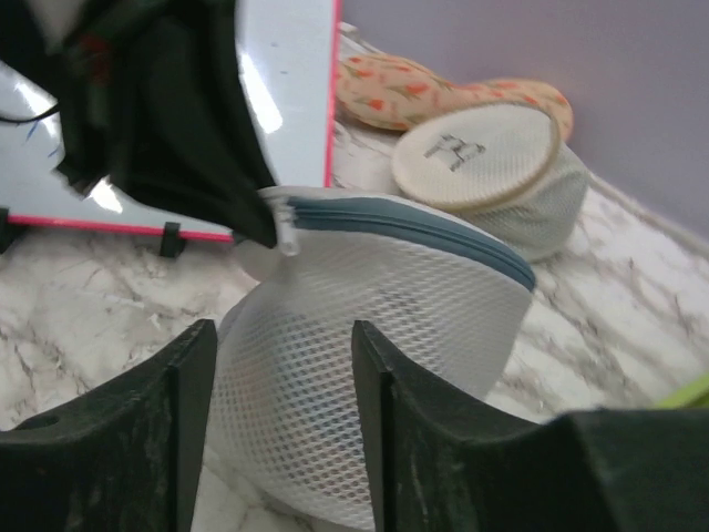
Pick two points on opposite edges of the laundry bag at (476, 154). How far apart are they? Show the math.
Actual size ≈ 17.9 cm
Edge pixels: (420, 125), (579, 208)
Size in the image = sqrt((579 - 420)^2 + (208 - 125)^2) = 179 px
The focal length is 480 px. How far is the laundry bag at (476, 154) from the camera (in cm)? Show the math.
Distance = focal length * actual size / size in the image = 480 * 17.9 / 179 = 48.0 cm
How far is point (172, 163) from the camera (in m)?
0.214
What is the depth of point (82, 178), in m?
0.206
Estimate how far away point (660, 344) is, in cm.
41.3
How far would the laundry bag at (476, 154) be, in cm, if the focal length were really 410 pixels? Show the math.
Distance = focal length * actual size / size in the image = 410 * 17.9 / 179 = 41.0 cm
